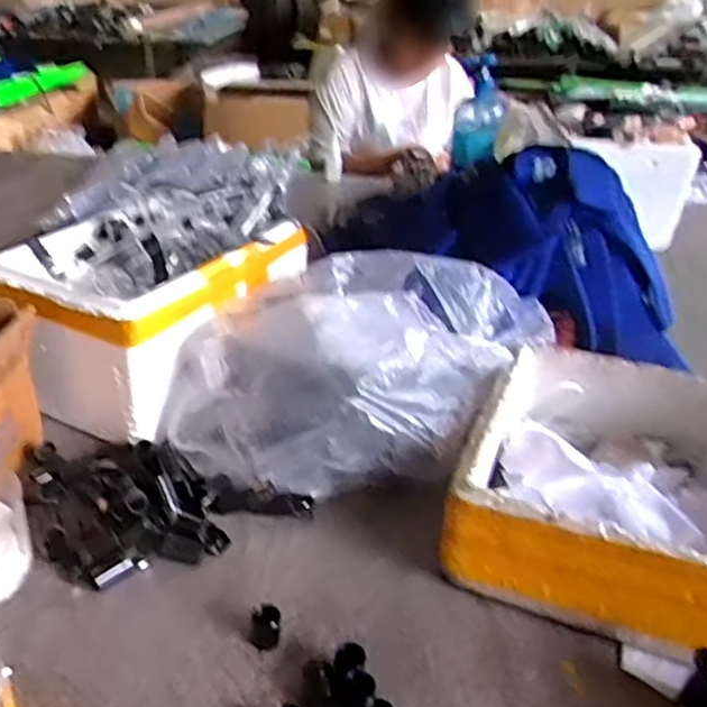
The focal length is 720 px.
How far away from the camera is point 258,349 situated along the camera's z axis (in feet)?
2.264

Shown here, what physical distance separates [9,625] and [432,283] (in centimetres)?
49.5

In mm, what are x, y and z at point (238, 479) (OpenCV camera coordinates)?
(-109, 119, 669)

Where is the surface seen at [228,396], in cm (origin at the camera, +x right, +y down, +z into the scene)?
(-11.8, 4.1, 67.1)

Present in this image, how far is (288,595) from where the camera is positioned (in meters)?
0.582

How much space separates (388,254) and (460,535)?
33.7 cm

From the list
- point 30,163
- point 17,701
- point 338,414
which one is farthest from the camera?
point 30,163

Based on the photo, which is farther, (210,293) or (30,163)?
(30,163)

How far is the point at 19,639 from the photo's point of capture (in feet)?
1.707

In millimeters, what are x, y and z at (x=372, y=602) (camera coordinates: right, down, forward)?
(15, 205, 588)

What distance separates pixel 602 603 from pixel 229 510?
0.322 meters

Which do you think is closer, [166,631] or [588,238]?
[166,631]

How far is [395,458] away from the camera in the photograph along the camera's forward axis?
0.669m

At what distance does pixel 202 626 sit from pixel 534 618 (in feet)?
0.867

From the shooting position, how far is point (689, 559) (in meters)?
0.512

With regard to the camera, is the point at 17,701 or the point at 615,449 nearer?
the point at 17,701

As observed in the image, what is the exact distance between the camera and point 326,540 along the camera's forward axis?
640 millimetres

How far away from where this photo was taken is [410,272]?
29.86 inches

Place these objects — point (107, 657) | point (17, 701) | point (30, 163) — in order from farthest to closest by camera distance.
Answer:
point (30, 163)
point (107, 657)
point (17, 701)

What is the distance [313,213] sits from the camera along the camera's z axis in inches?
64.50

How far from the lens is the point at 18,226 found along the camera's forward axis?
1697 millimetres

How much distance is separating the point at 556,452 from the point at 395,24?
1525mm

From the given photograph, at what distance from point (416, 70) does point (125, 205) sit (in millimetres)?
1273
